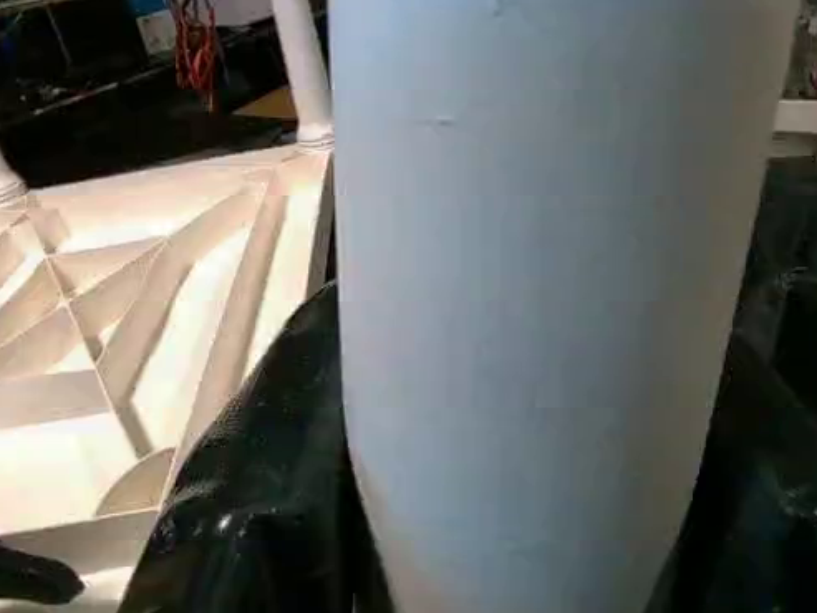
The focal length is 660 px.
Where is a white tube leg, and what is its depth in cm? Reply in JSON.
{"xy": [560, 25], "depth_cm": 4.7}
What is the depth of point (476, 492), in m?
0.06
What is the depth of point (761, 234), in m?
0.46
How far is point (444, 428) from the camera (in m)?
0.06
